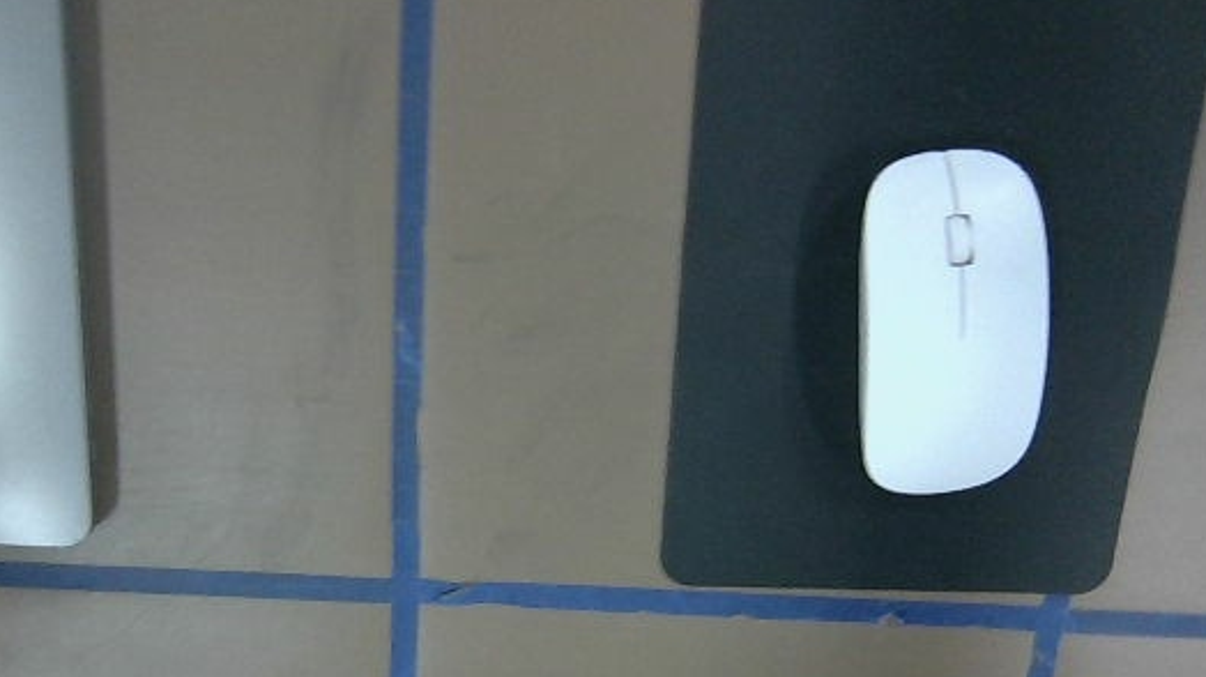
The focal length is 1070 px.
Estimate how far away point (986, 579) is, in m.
0.386
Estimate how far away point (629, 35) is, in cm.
32.9
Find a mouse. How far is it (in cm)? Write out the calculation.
Position in the image: (953, 245)
Edge pixels: (953, 150), (953, 491)
Size in pixels = 491 - 150 = 341 px
True size ≈ 11.0 cm
Depth = focal length * true size / size in pixels = 1070 * 11.0 / 341 = 34.5 cm
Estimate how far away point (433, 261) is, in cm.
34.8
